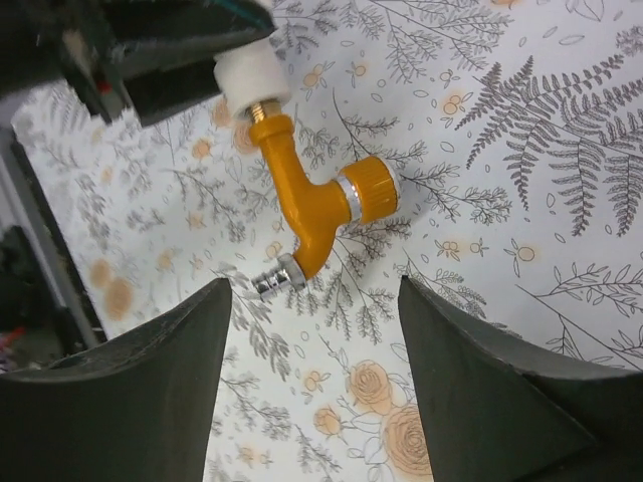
Query: From the camera's view, the white fitting at pixel (248, 72) is on which side of the orange faucet at pixel (363, 195): right or left?
Result: left
Query: If a cursor that belongs on the orange faucet at pixel (363, 195) sat on the white fitting at pixel (248, 72) instead, which way would it be off, left or right?
Result: left
Query: Cropping away the lower part of the picture bit by bit, which of the orange faucet at pixel (363, 195) or the white fitting at pixel (248, 72) is the last to remain?
Result: the white fitting
